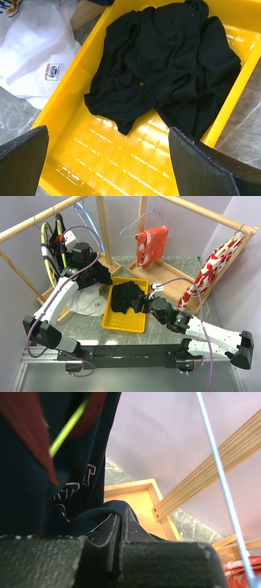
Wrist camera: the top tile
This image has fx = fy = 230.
1. How far forward must the end effector still travel before its fingertips come level with the yellow tray @ <116, 191>? Spell it out.
four centimetres
2. The black garment @ <169, 69>: how far in front of the fingers, along the direction the hand points? Spell it out.
seventeen centimetres
3. How far is the black garment @ <169, 69> laterally from where the fingertips are? Spell it out.
eight centimetres right
